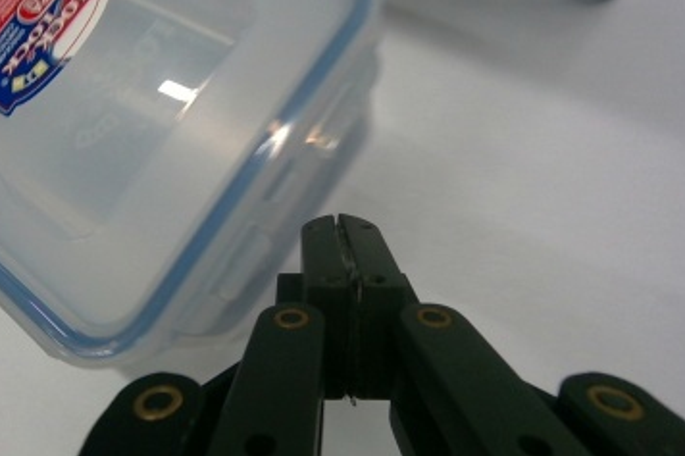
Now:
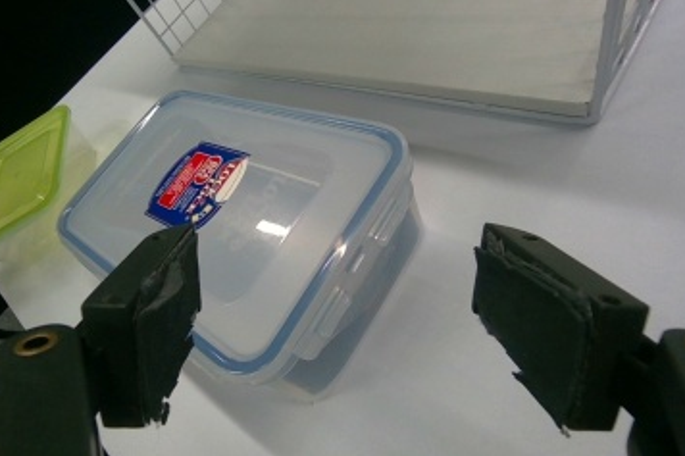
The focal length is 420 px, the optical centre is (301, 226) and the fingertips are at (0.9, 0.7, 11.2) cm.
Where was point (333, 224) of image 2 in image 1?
[251, 116]
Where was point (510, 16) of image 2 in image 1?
out of view
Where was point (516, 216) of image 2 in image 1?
[493, 120]
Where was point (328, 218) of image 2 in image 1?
[242, 105]
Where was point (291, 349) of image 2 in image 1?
[173, 322]
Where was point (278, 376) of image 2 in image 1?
[153, 356]
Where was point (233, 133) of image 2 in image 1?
out of view
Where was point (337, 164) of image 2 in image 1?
[263, 11]
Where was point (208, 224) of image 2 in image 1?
[40, 97]
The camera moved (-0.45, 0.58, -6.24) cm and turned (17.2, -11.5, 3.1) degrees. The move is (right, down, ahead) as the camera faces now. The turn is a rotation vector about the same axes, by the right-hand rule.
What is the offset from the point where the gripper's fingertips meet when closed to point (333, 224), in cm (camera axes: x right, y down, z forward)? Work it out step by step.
Same point in image 1: (251, 116)
Lens distortion: small
Corrected for the turn = (251, 116) rotated by (-17.2, 11.5, -3.1) degrees = (334, 246)
Disparity in y = 246 - 224 = 22 px
Pixels from centre = 246 - 226 = 20 px
Depth = (focal length * move down - pixels from centre * move ahead) / disparity = (420 * 0.58 - 20 * (-6.24)) / 22 = (243.6 - (-124.8)) / 22 = 368.4 / 22 = 16.7 cm
Right of the camera = (x - centre x) * depth / focal length = (333 - 301) * 16.7 / 420 = 1.3 cm
Down from the camera = (y - centre y) * depth / focal length = (224 - 226) * 16.7 / 420 = -0.1 cm
Offset = (right, down, depth) - fingertips = (1.3, -0.1, 16.7) - (0.9, 0.7, 11.2) = (0.4, -0.8, 5.5) cm
Is that point where the fingertips would close? no
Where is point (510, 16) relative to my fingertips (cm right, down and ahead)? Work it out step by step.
Same point in image 1: out of view, so can't triangulate
Depth by eye: about 26.4 cm
Right of the camera: about 13.3 cm
Down from the camera: about -13.4 cm
Offset = (right, down, depth) - fingertips = (13.3, -13.4, 26.4) - (0.9, 0.7, 11.2) = (12.4, -14.1, 15.2) cm
Is that point where the fingertips would close? no
